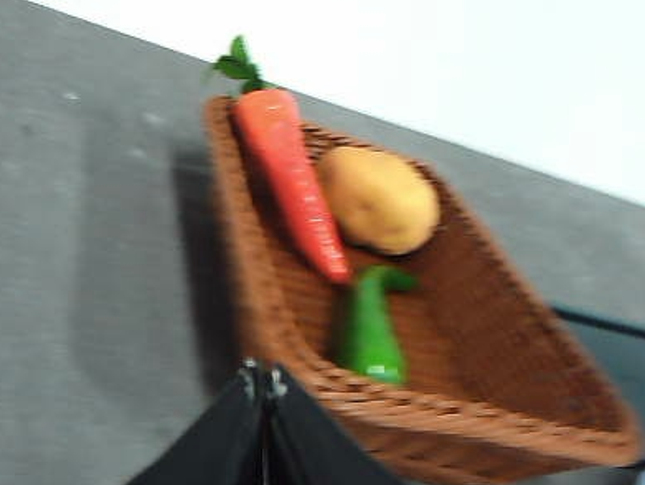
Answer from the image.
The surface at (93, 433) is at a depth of 290 millimeters.
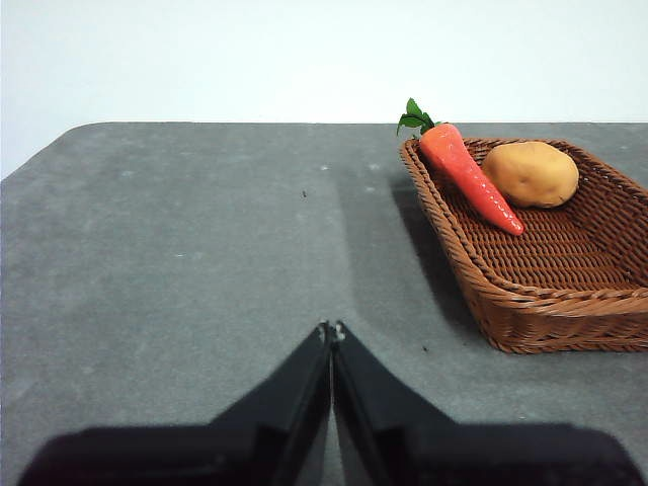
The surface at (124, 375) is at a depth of 278 millimeters.
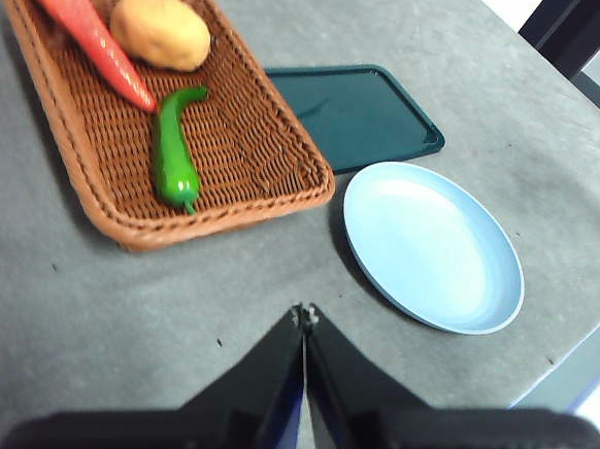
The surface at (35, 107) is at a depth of 397 millimeters.
